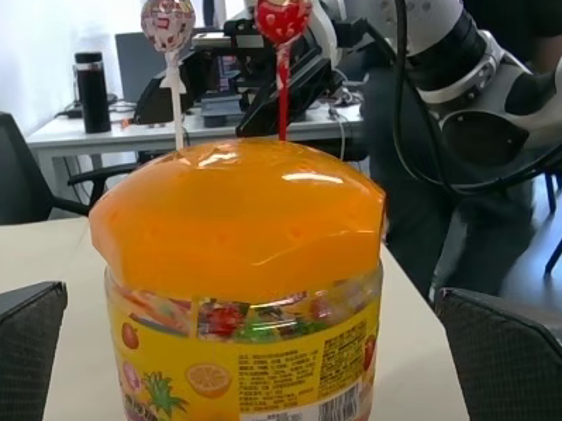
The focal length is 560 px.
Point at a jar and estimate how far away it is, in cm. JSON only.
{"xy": [238, 245], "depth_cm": 20.2}
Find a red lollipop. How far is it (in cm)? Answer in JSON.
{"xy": [283, 6], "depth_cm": 26.4}
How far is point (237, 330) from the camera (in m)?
0.211
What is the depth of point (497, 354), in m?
0.082
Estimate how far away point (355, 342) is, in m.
0.229
